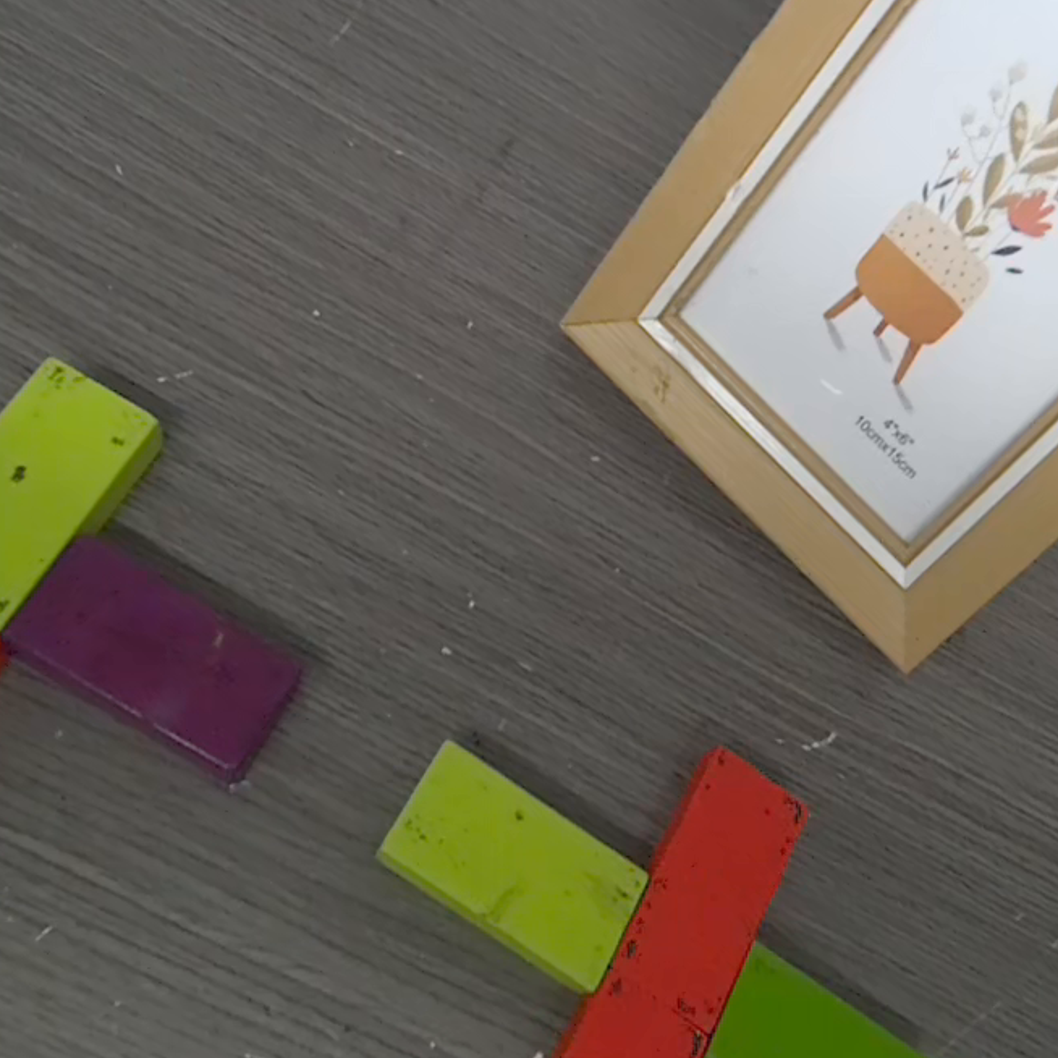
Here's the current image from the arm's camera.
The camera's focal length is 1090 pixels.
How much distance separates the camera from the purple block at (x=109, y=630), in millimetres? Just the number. 247
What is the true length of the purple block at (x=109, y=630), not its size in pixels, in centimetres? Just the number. 6.0
